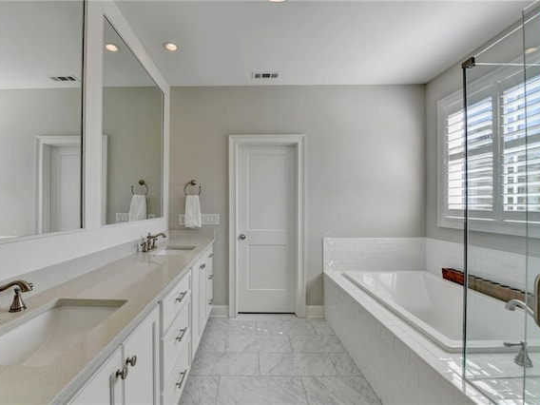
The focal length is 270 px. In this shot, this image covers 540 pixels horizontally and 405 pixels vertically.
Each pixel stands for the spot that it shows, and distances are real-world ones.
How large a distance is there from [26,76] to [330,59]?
2340 millimetres

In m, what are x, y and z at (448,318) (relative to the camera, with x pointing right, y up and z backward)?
(1.64, -1.06, -2.59)

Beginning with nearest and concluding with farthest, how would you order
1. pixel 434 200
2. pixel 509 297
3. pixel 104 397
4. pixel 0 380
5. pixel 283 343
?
1. pixel 0 380
2. pixel 104 397
3. pixel 509 297
4. pixel 283 343
5. pixel 434 200

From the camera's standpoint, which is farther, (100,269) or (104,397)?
(100,269)

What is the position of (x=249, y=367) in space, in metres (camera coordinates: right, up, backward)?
(-0.17, -1.31, -2.17)

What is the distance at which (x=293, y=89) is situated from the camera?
3177 mm

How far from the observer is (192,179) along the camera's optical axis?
3121mm

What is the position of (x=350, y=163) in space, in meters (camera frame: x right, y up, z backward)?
(0.92, 0.45, -3.21)

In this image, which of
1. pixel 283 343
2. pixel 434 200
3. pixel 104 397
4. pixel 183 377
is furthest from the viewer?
pixel 434 200

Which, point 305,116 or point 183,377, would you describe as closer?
point 183,377

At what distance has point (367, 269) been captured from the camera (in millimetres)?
3221

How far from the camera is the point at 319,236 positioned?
10.5 ft

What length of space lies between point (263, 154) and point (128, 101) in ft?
5.05

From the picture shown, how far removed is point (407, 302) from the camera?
2.92m

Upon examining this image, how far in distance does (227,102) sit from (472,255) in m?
2.68

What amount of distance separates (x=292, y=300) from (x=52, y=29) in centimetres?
309

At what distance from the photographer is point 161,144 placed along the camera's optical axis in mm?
2860

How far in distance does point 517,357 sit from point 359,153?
229cm

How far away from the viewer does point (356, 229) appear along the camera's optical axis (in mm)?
3220

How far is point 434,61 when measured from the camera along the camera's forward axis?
2712mm

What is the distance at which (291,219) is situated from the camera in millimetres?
3263

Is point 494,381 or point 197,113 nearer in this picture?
point 494,381

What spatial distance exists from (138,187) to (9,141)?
4.02 feet
